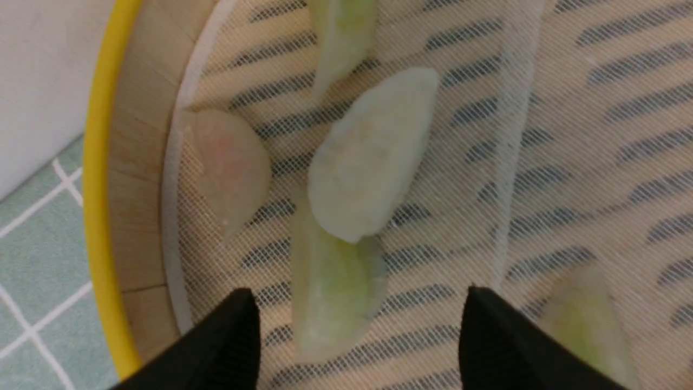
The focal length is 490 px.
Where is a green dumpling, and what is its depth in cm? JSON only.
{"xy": [335, 292], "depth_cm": 15.6}
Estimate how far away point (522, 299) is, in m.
0.162
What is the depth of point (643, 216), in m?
0.165
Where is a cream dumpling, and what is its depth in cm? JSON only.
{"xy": [374, 157], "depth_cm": 15.3}
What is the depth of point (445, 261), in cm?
16.2
